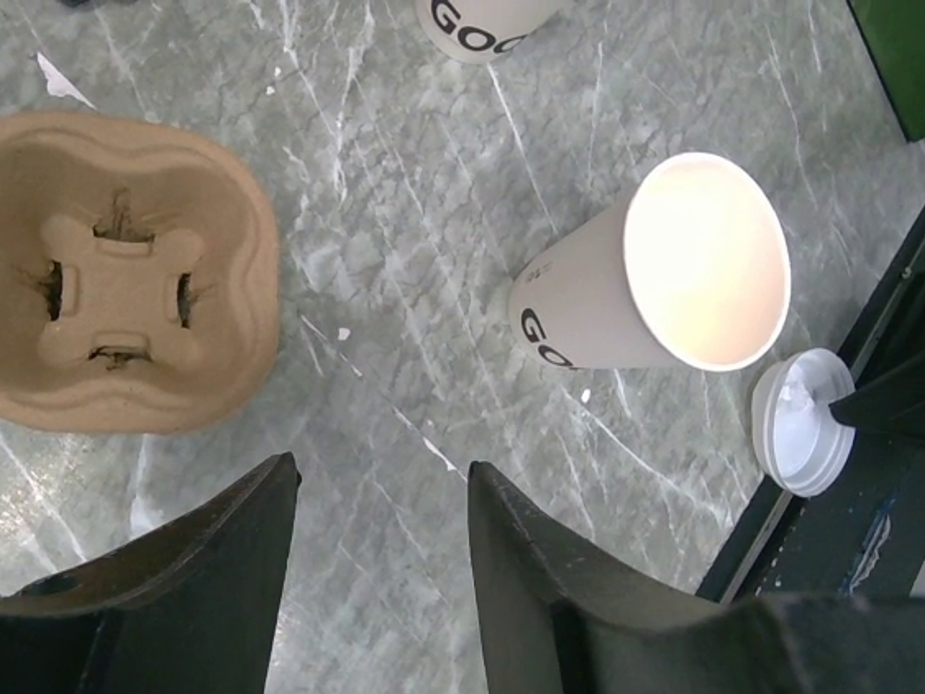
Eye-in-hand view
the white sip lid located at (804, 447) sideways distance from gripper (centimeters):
26 right
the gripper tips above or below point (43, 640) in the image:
above
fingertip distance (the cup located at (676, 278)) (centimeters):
23
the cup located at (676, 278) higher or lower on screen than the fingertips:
higher
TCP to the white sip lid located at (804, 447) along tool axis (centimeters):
16
